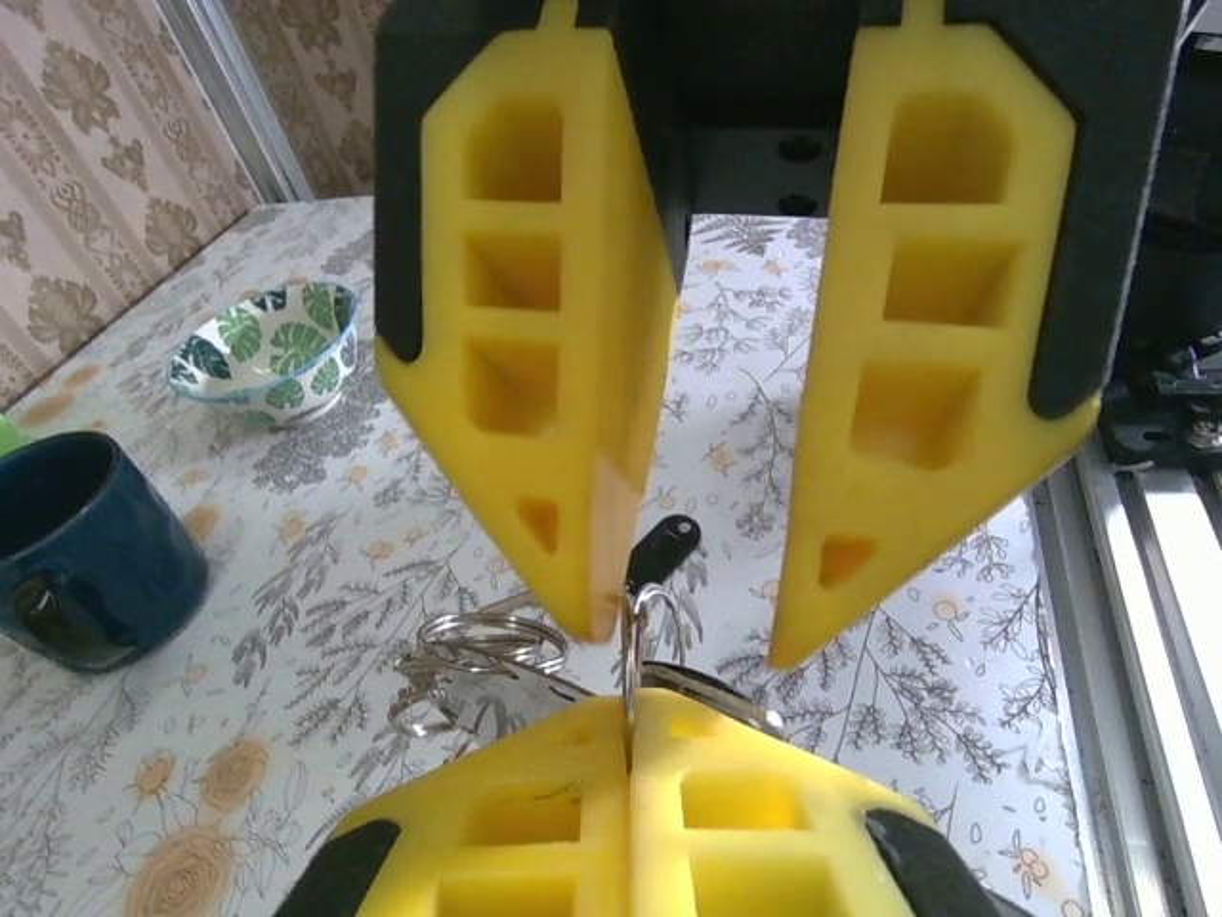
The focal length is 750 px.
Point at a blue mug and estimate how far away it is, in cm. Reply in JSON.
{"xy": [86, 545], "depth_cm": 31.6}
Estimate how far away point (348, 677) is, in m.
0.330
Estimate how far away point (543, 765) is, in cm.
7.3
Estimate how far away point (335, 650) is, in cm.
34.3
